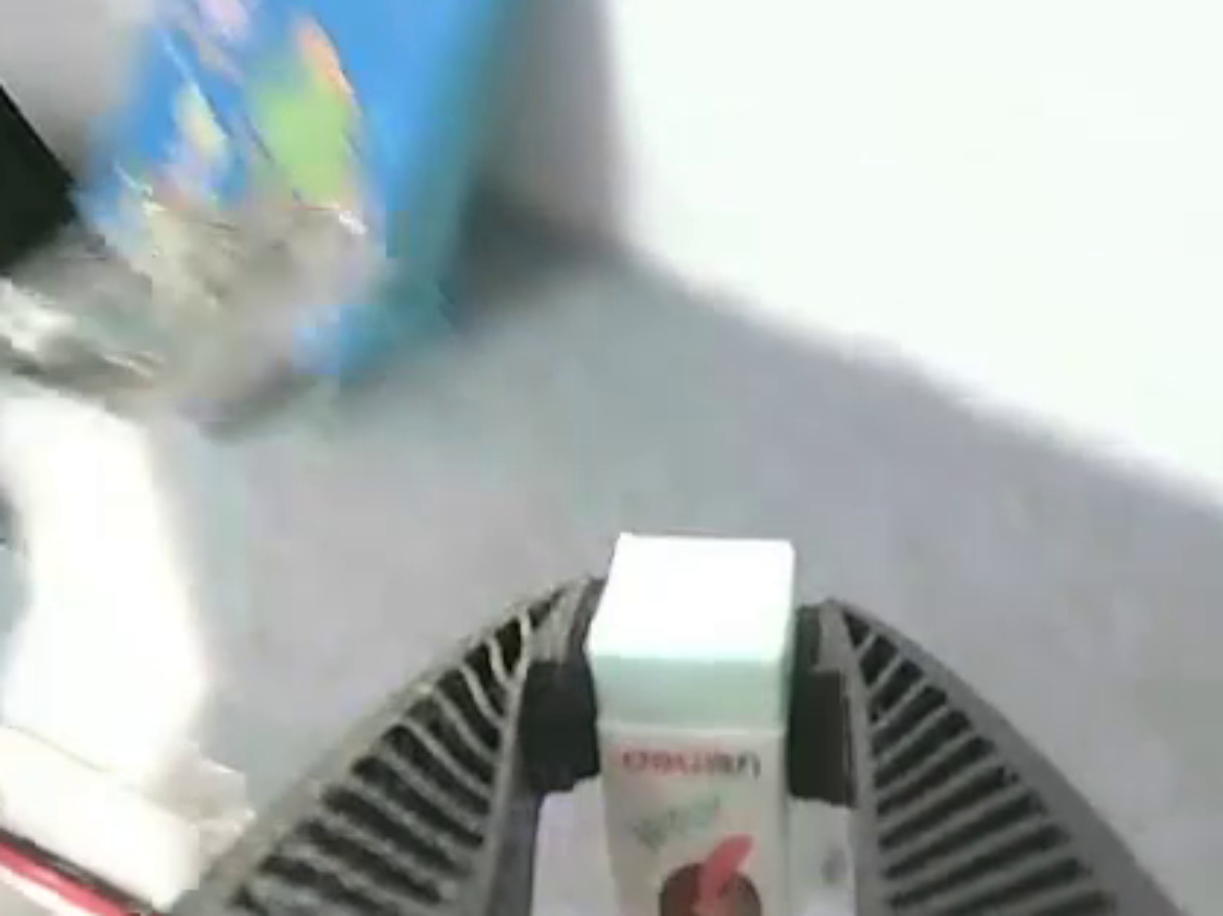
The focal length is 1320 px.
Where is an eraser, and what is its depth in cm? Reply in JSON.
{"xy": [691, 823], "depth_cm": 12.5}
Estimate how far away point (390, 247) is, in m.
0.580
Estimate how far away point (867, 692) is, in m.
0.112
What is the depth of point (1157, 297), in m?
0.514
